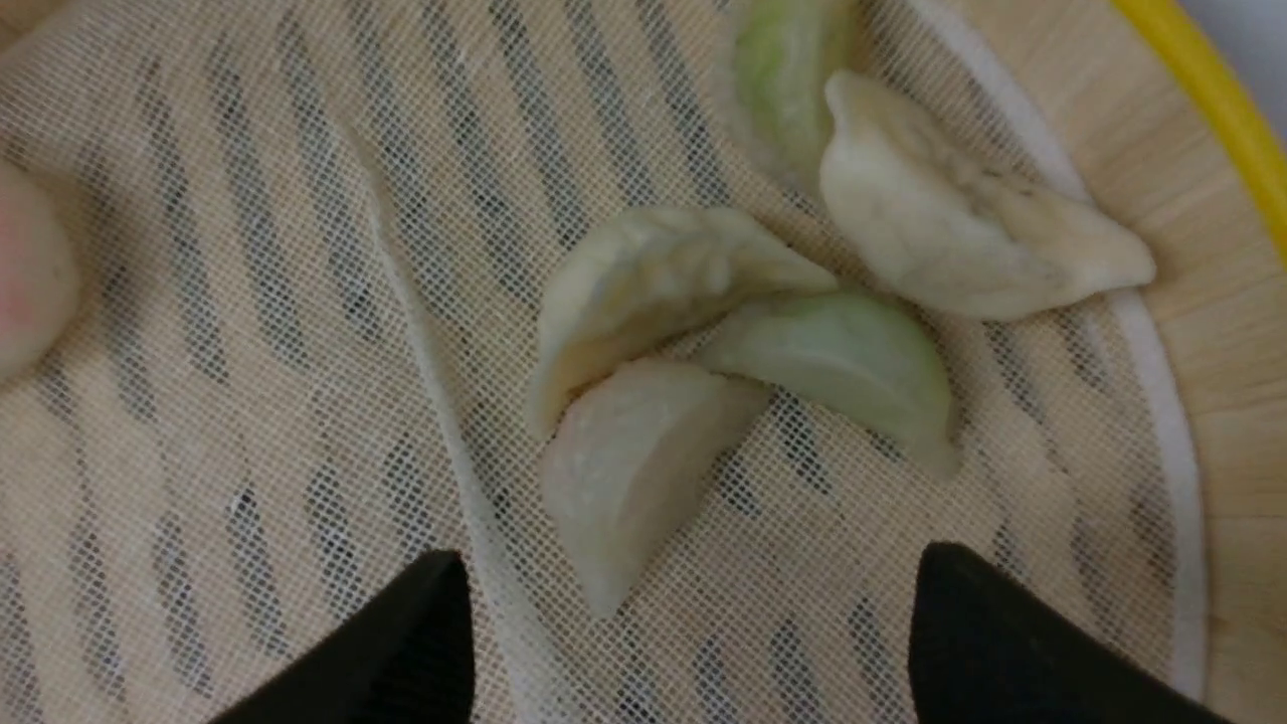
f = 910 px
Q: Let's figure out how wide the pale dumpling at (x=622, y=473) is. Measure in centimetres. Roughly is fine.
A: 3cm
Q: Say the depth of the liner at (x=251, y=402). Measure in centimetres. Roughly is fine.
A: 16cm
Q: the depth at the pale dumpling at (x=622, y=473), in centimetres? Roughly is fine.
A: 15cm
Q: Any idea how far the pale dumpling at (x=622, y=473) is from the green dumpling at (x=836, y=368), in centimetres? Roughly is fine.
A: 4cm
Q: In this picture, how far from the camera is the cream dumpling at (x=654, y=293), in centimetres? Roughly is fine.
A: 15cm
